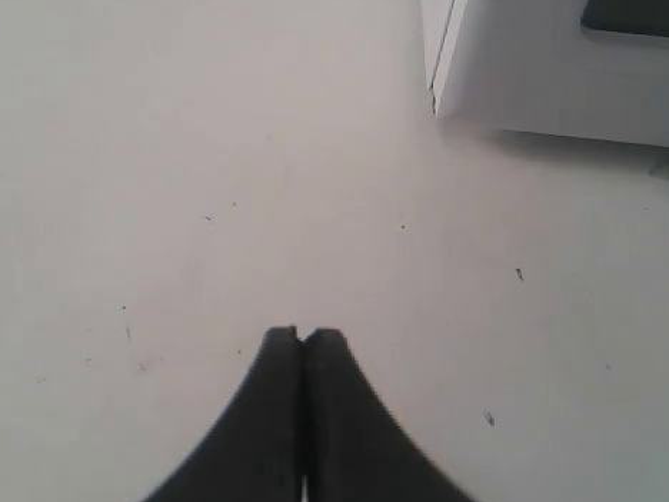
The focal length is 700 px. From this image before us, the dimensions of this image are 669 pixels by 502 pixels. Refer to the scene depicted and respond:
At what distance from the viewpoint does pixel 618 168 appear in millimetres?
382

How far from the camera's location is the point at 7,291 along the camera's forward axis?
0.275 m

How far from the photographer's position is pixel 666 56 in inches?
12.58

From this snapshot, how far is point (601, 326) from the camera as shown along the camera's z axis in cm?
30.3

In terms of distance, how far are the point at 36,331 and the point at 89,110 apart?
144 mm

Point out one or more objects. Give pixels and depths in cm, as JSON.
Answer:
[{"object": "bare table", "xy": [55, 95], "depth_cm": 36.8}]

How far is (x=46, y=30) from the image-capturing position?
0.411 metres

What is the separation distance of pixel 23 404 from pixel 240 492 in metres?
0.199

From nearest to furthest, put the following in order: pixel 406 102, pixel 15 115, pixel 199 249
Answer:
pixel 199 249 < pixel 15 115 < pixel 406 102

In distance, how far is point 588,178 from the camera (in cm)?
37.3

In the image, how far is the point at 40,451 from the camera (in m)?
0.233

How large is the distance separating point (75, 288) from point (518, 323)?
18.0 centimetres

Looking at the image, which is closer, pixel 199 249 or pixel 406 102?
pixel 199 249

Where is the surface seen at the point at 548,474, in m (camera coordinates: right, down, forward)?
(0.072, 0.075, 0.252)

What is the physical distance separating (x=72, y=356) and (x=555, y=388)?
0.180m

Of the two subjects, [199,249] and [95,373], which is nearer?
[95,373]

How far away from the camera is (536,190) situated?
0.360m

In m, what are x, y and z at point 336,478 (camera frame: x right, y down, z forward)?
(0.000, 0.024, 0.077)
